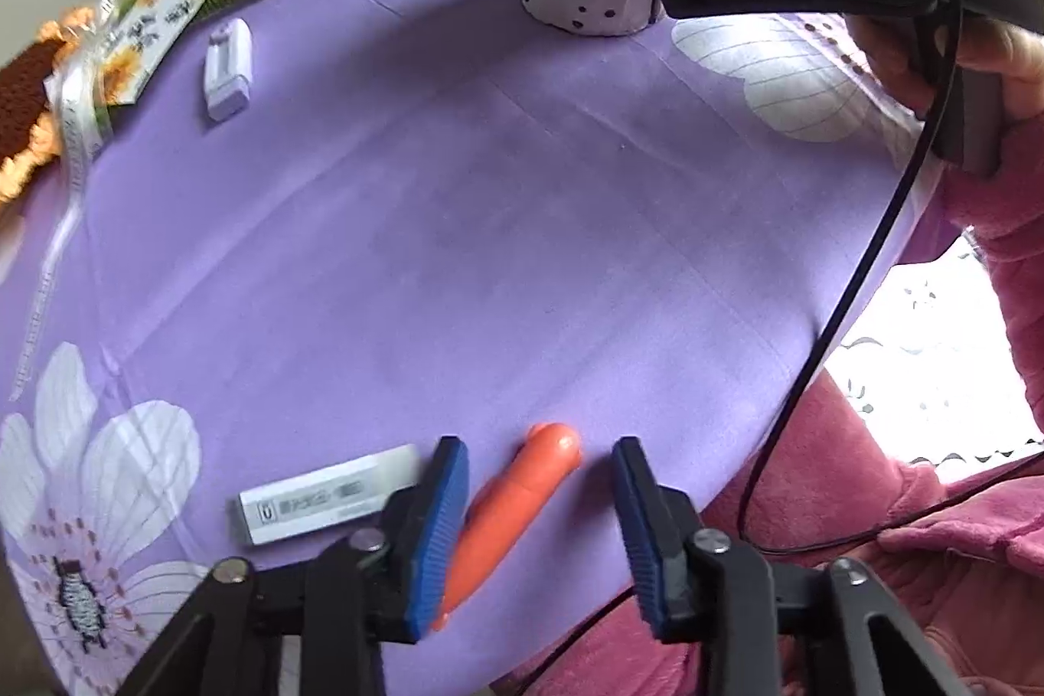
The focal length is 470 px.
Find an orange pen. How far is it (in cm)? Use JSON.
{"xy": [511, 501], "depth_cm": 11.4}
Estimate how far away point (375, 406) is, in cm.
13.2
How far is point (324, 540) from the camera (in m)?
0.121
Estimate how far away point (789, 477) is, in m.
0.231
